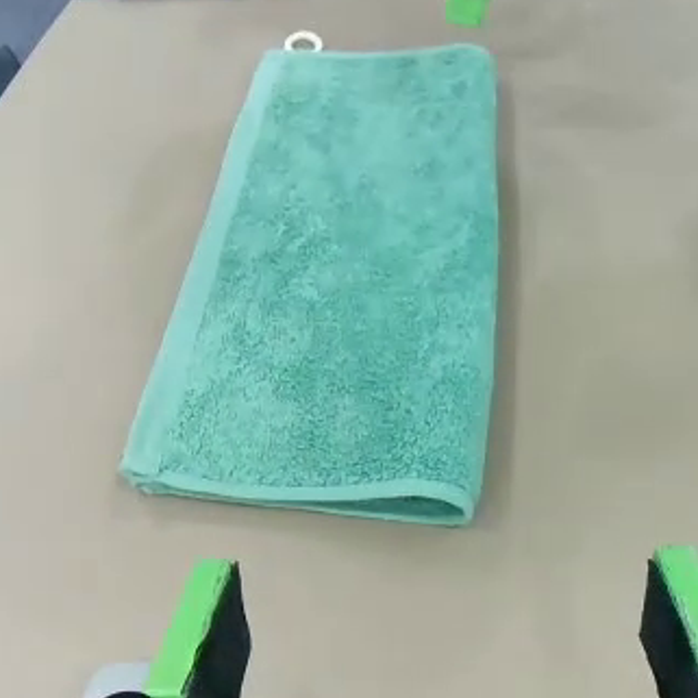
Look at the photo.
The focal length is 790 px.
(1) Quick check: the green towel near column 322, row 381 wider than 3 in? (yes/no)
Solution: Yes
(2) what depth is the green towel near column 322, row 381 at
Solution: 385 mm
